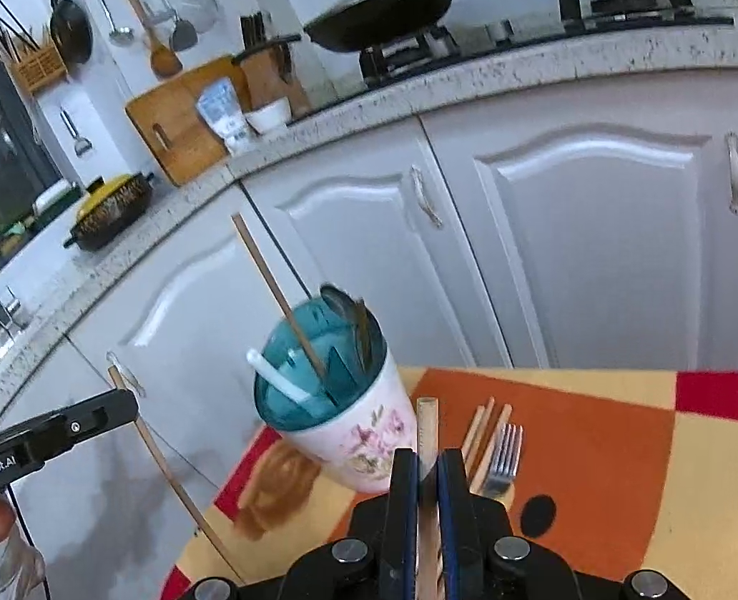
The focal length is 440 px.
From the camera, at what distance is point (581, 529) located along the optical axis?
0.256 m

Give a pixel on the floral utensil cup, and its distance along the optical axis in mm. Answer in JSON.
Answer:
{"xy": [352, 438], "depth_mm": 319}

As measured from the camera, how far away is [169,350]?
2.543 feet

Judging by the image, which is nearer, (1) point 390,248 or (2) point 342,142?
(2) point 342,142

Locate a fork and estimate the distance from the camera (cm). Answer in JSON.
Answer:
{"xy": [504, 452], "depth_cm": 34.0}

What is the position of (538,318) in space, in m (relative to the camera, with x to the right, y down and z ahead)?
(0.293, 0.029, 0.723)

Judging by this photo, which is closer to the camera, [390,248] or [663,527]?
[663,527]

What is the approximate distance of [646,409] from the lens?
0.998 feet

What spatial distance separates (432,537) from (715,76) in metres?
0.531

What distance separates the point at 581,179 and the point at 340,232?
1.525ft

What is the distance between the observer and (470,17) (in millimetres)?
929

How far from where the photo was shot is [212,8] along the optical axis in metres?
1.064

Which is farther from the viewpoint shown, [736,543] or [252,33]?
[252,33]

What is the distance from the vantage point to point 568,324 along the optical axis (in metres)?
0.693

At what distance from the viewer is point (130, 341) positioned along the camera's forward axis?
0.713 metres

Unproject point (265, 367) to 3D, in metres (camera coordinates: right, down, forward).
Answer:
(-0.089, 0.056, 0.366)

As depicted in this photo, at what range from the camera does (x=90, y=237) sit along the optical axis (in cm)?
94.8

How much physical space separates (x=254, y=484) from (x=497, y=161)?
517 millimetres

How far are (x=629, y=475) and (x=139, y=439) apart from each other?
78.1 centimetres
